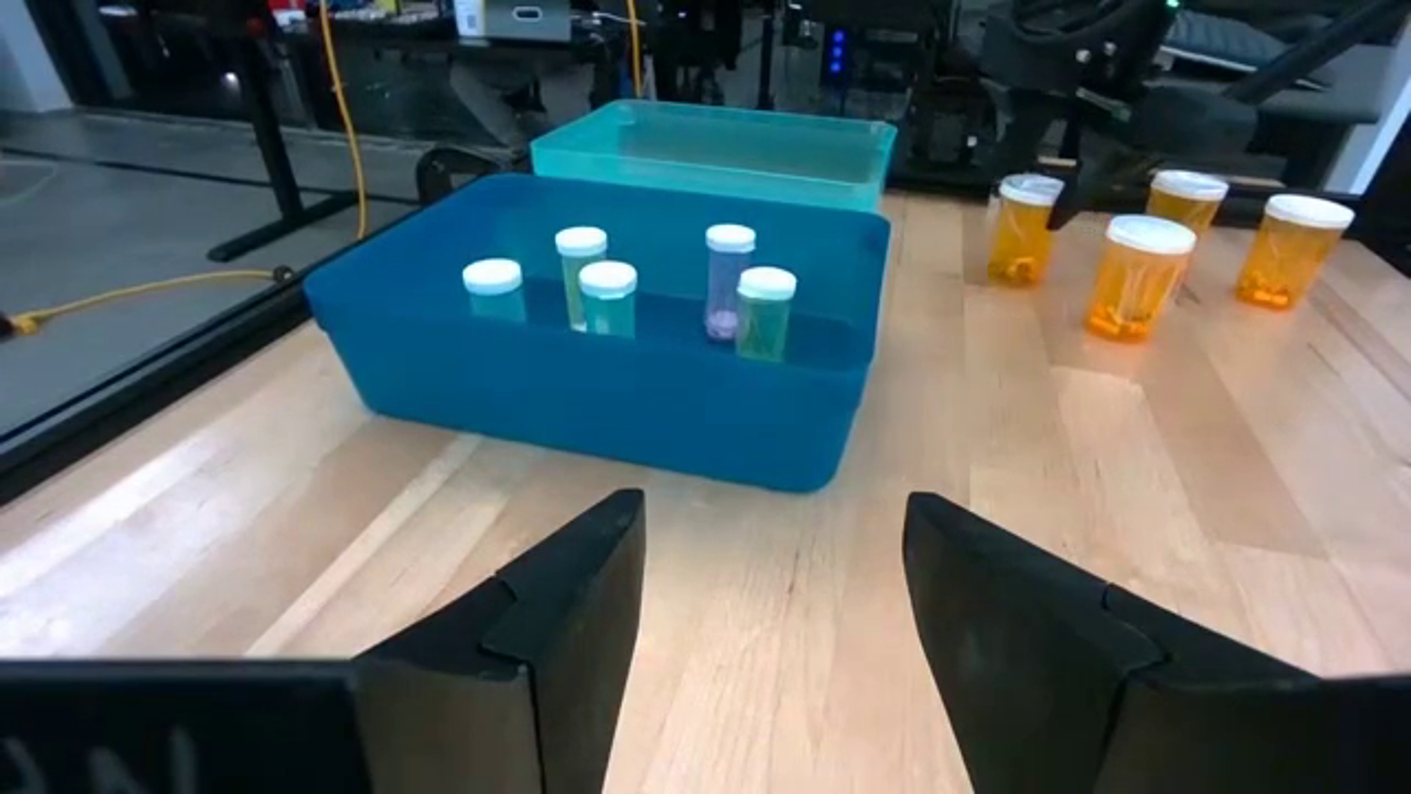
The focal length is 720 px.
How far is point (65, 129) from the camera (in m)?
3.32
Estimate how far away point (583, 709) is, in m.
0.07
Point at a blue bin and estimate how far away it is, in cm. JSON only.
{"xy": [658, 400], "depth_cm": 29.9}
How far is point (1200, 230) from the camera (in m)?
0.49
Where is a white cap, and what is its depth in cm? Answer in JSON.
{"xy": [1306, 210], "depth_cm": 45.3}
